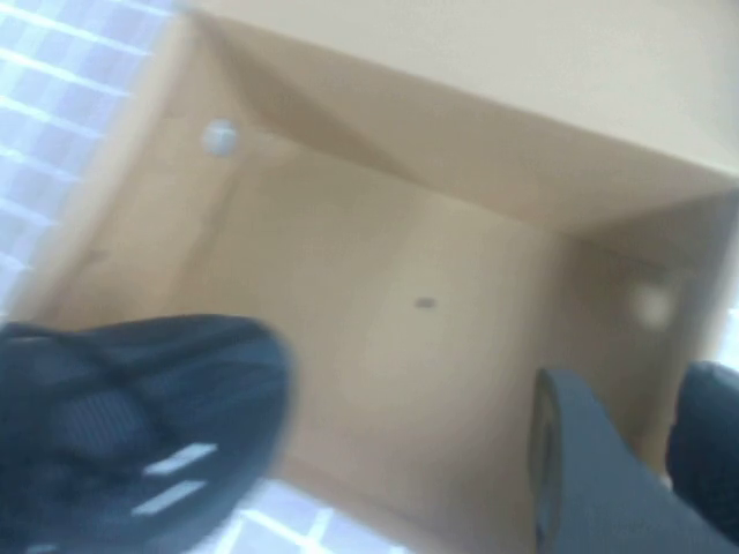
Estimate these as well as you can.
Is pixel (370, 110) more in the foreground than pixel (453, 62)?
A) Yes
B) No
B) No
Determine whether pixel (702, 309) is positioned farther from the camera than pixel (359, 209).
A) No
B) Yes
A) No
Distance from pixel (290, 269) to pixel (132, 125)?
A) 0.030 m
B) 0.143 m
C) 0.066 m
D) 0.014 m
B) 0.143 m
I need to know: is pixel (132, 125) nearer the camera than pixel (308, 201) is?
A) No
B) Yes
B) Yes
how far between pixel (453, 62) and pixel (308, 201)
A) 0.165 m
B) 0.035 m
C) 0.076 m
A) 0.165 m
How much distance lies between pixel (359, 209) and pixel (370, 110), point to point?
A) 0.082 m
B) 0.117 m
A) 0.082 m
